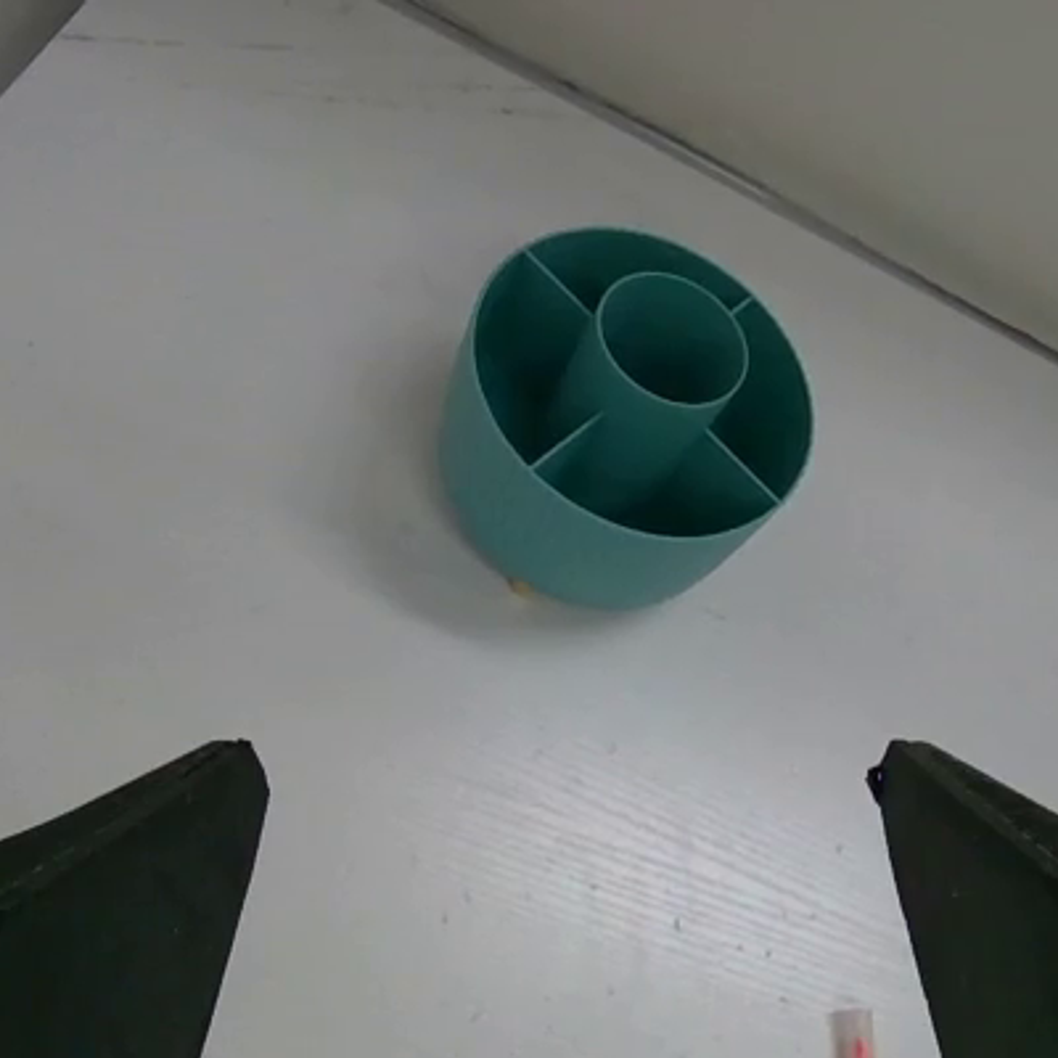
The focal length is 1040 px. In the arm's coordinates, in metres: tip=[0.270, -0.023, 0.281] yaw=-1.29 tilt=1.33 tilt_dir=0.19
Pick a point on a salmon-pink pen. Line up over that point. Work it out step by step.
Salmon-pink pen: at (853, 1024)
Spot straight below the gripper: (355, 980)
Offset right in the image: about 0.211 m
Offset up in the image: about -0.011 m
Image right, in the arm's axes = (cos(yaw), sin(yaw)) = (cos(-1.29), sin(-1.29)) = (0.277, -0.961)
Image up, in the arm's axes = (-sin(yaw), cos(yaw)) = (0.961, 0.277)
Move = offset right * image right + offset up * image up = 0.211 * (0.277, -0.961) + (-0.011) * (0.961, 0.277) = (0.048, -0.206) m
New position = tip + move = (0.270, -0.023) + (0.048, -0.206) = (0.318, -0.229) m
Length of the move = sqrt(0.048^2 + (-0.206)^2) = 0.212 m
Lined up before the move (within 0.02 m)? 0.212 >= 0.02, so no
